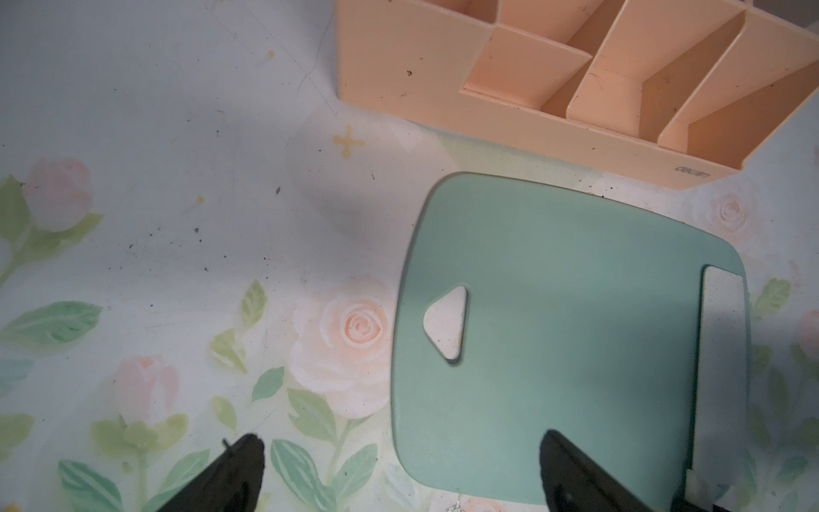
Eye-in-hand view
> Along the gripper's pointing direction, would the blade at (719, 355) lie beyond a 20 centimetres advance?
No
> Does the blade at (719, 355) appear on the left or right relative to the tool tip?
Going by the photo, right.
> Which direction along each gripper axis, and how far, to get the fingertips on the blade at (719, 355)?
Shift 30.5 centimetres to the right, 11.1 centimetres down and 14.5 centimetres forward.
